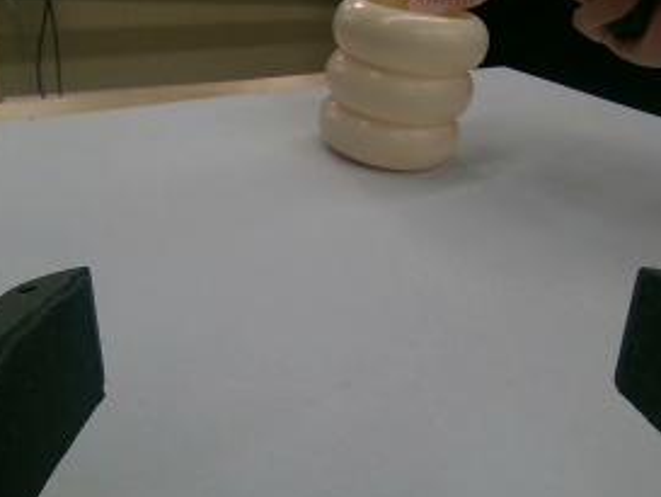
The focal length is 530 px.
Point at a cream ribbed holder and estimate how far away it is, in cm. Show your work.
Pixel: (403, 61)
Edges: (328, 68), (470, 100)
Size in pixels = sqrt((470 - 328)^2 + (100 - 68)^2) = 146 px
Physical size: about 9.7 cm
Depth = focal length * physical size / size in pixels = 530 * 9.7 / 146 = 35.2 cm
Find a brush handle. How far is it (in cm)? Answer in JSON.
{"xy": [628, 27], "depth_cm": 32.2}
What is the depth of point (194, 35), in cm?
153.6
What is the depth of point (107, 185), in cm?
30.7
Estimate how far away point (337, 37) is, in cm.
34.2
